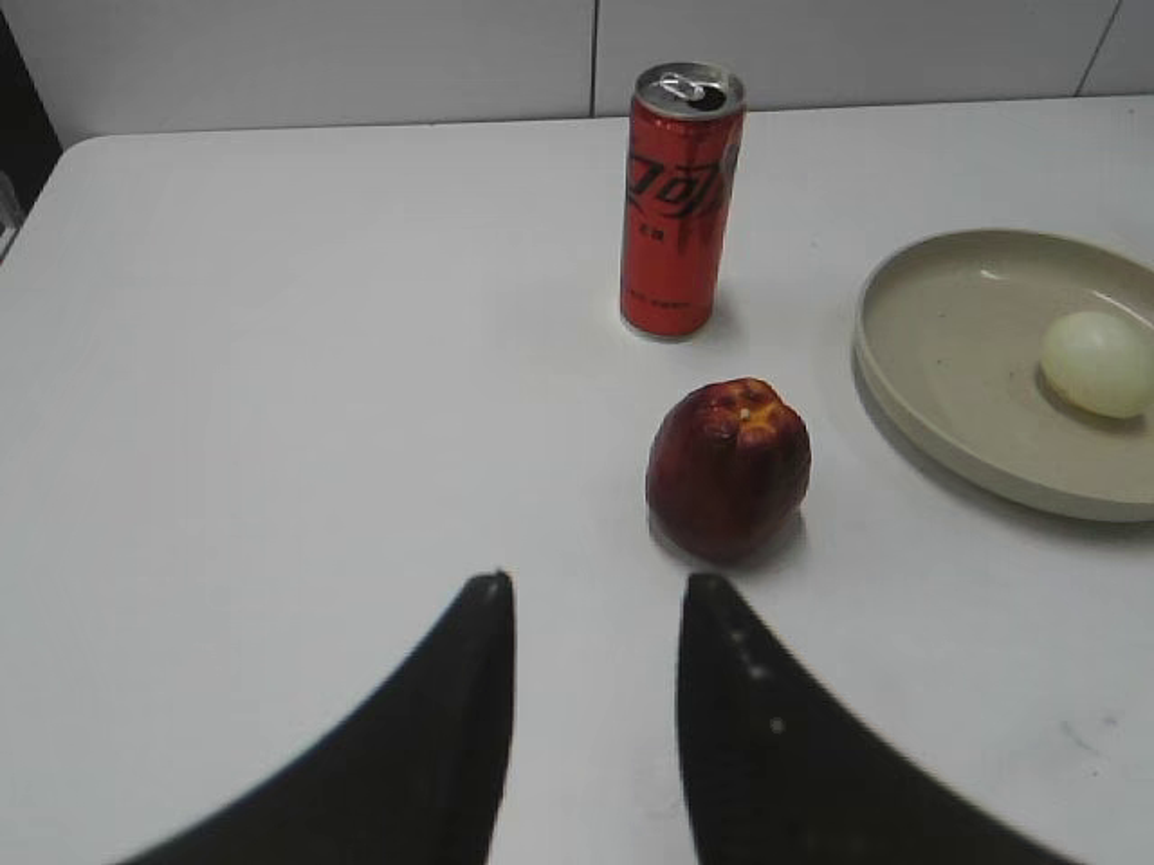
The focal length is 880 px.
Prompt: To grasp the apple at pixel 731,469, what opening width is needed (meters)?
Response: Approximately 0.073m.

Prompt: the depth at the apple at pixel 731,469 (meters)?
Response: Depth: 0.334m.

